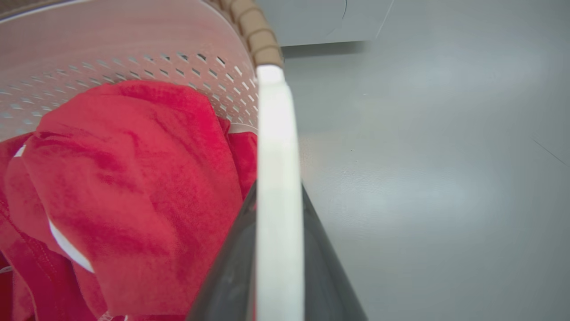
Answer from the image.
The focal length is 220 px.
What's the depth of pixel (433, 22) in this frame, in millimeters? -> Around 272 mm
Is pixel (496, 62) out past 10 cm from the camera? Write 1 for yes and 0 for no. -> 1
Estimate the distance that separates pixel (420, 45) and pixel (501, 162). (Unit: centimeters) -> Around 17.0 cm
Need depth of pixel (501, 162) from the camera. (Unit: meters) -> Around 0.240 m
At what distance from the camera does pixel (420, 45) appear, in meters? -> Around 0.273 m
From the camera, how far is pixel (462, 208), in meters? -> Around 0.240 m
